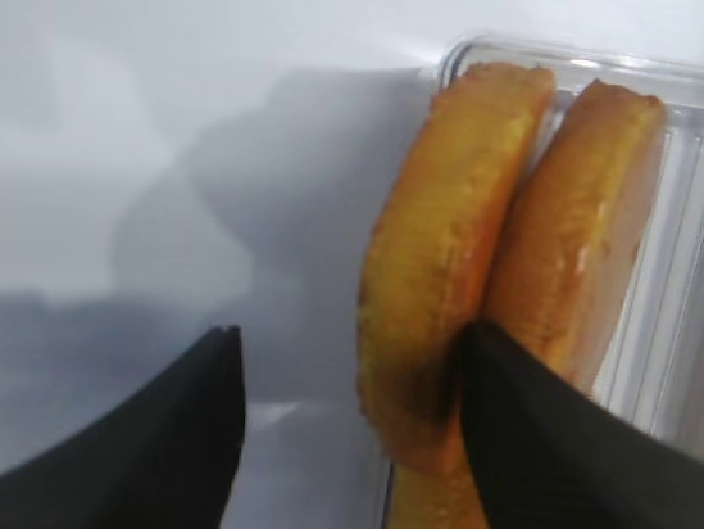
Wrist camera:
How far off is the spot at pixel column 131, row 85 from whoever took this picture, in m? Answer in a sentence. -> That's 0.180 metres.
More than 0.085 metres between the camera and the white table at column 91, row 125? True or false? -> true
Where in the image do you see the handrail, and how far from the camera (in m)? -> I'd need a view that shows the handrail, and this one doesn't.
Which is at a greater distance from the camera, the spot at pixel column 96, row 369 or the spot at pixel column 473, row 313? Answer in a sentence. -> I think the spot at pixel column 96, row 369.
